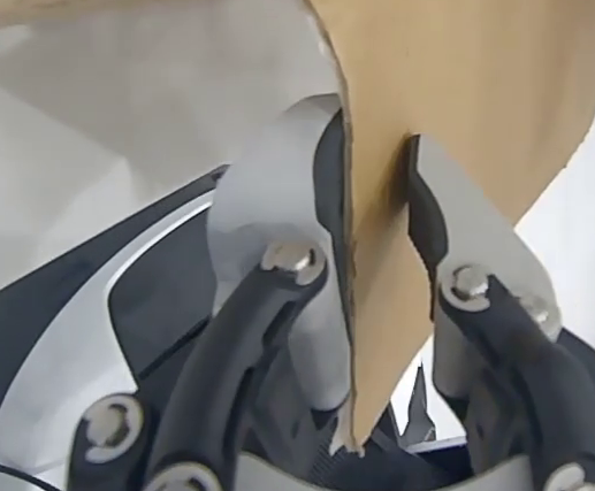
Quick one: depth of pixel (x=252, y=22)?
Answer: approx. 0.29 meters
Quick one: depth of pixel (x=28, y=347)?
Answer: approx. 0.61 meters
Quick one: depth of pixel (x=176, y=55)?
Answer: approx. 0.27 meters
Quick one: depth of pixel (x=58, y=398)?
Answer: approx. 0.60 meters
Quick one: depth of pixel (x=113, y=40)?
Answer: approx. 0.24 meters
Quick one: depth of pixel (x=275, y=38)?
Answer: approx. 0.31 meters
